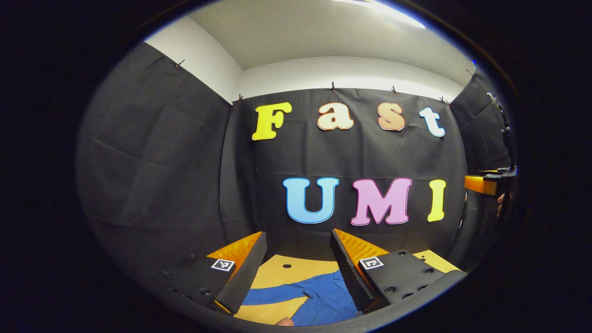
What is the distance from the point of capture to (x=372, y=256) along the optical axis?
0.258 feet

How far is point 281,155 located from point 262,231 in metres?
0.608

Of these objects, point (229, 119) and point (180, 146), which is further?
point (229, 119)

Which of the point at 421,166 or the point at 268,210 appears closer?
the point at 421,166

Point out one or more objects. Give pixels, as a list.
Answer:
- blue garment [319, 298]

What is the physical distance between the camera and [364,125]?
0.814 m

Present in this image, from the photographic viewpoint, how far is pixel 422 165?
654 mm

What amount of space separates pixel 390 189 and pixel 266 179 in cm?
78.1

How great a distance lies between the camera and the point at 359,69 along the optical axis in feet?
3.405

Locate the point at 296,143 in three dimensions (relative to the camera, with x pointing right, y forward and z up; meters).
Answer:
(0.006, 0.954, 0.197)

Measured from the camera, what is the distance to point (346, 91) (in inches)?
35.92

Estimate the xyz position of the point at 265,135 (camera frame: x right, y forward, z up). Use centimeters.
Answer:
(-22.1, 102.8, 28.2)

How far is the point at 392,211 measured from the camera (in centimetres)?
67.8

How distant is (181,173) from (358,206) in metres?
1.069

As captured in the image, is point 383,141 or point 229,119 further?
point 229,119

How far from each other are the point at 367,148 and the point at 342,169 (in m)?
0.204

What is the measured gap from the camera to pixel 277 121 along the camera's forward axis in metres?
1.021

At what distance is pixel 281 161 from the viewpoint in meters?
0.965
